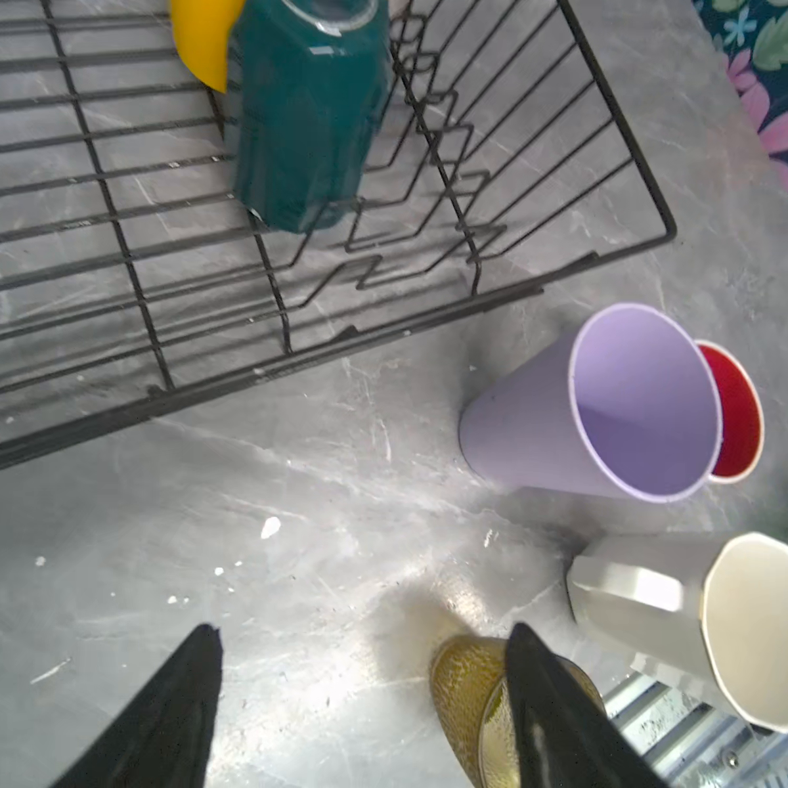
Prompt: For the lilac tumbler and the yellow mug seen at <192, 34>, which is closer to the gripper's fingertips?
a: the lilac tumbler b: the yellow mug
Response: a

Prompt: Does the dish rack seen at <25, 288> need to be pushed right or left to be horizontally centred in the photo?
a: left b: right
Response: b

Prompt: Toward the dish rack seen at <25, 288> in the image: is the lilac tumbler moved up or down?
a: up b: down
Response: a

Prompt: Does the gripper undershoot the dish rack seen at <25, 288> with its fingertips when it advances 250 millimetres in its pointing direction?
a: Yes b: No
Response: b

